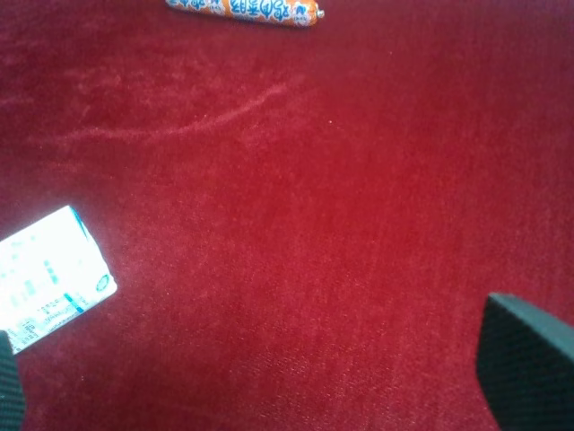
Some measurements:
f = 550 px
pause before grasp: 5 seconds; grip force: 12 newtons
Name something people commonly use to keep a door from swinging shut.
A doorstop
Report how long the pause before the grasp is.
The pause before the grasp is 5 seconds.
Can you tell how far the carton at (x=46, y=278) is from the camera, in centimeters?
37.3
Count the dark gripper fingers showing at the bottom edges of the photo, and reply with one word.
Two
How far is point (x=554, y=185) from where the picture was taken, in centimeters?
43.1
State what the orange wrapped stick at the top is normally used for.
Eating as a snack
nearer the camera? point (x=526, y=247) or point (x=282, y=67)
point (x=526, y=247)
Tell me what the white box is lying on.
A red velvety cloth
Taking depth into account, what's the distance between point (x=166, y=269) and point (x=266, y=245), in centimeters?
7.7
